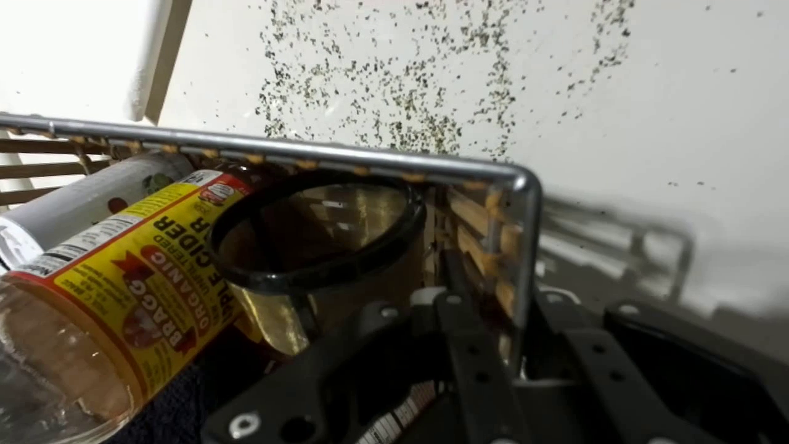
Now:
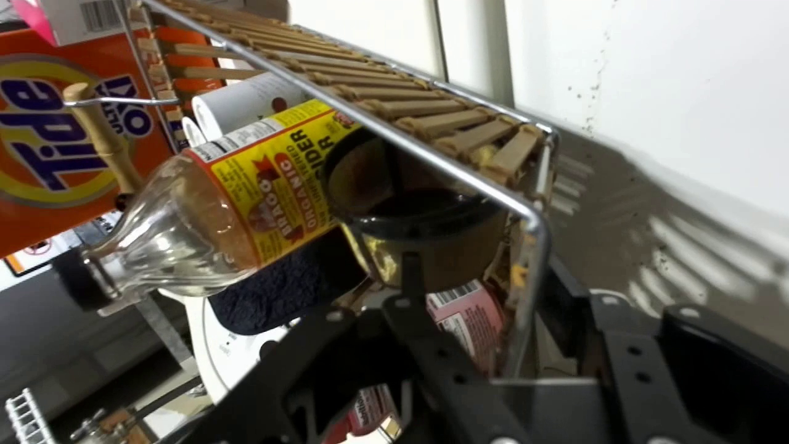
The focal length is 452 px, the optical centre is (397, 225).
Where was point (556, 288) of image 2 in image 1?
on the gripper
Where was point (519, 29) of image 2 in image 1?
out of view
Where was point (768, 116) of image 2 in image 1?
[110, 120]
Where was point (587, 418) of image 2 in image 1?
on the gripper
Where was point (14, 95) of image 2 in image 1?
out of view
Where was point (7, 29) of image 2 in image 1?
out of view
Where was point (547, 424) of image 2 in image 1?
on the gripper
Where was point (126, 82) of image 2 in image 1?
out of view
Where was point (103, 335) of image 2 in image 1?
out of view
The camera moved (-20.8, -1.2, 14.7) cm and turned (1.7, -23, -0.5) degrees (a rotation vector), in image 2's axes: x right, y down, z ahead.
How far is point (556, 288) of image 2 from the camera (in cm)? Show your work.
Same point in image 1: it moves with the camera, so can't triangulate
Depth by eye ≈ 15.1 cm
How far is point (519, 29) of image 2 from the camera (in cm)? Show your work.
Same point in image 1: out of view, so can't triangulate
Depth by eye ≈ 24.0 cm
